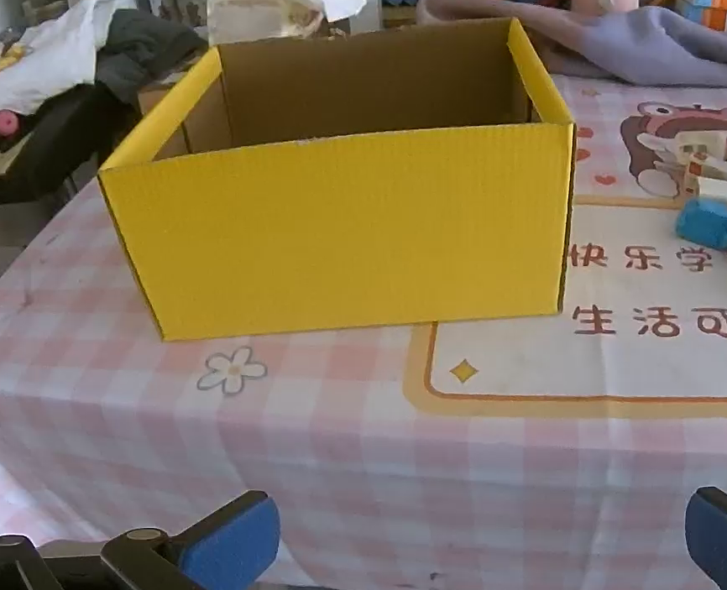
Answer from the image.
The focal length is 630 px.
<question>which one is more distant the point at (86, 93) or the point at (266, 116)</question>
<answer>the point at (86, 93)</answer>
<question>Please report the distance between the lens and the point at (243, 545). Answer in millimetres.</question>
<answer>~119 mm</answer>
<question>Farther one, the point at (80, 383) or the point at (429, 435)?</question>
<answer>the point at (80, 383)</answer>
<question>Tell me whether the point at (142, 71) is closer to the camera than the point at (86, 221). Return a boolean.</question>
<answer>false</answer>
